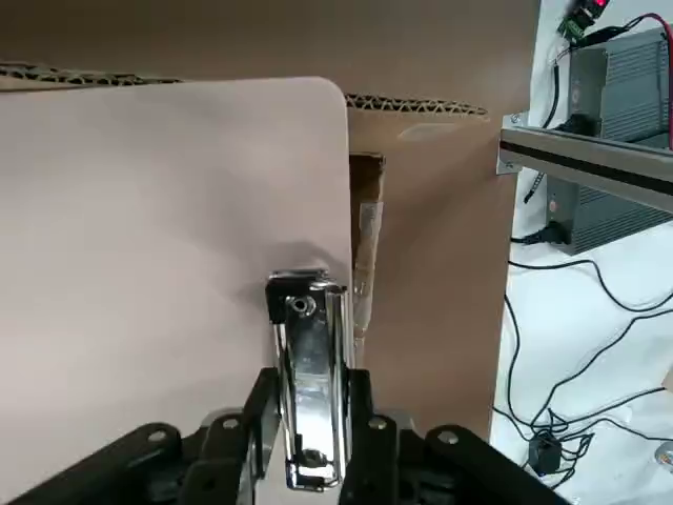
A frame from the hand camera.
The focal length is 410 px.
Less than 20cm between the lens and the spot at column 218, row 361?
yes
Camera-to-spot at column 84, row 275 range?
14.1cm
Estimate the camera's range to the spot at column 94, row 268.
14.1cm
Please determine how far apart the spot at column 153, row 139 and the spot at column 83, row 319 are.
7.0cm
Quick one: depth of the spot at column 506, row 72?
49.0cm
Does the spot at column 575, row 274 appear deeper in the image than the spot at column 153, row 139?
yes
